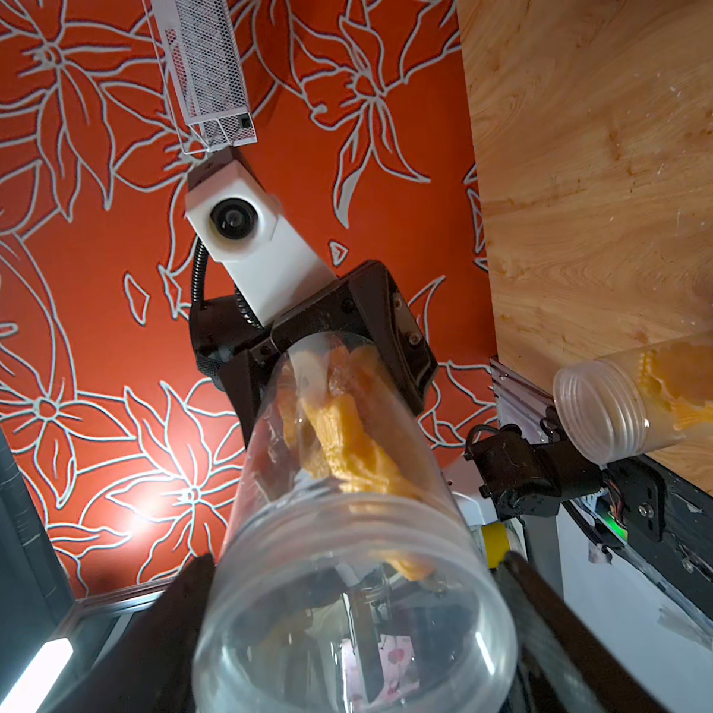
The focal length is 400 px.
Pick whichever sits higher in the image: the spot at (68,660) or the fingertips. the fingertips
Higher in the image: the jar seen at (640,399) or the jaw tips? the jar seen at (640,399)
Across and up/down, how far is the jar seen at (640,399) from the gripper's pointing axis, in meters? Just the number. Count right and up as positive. (0.175, -0.050)
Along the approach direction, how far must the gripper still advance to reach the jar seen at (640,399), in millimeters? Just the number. 148
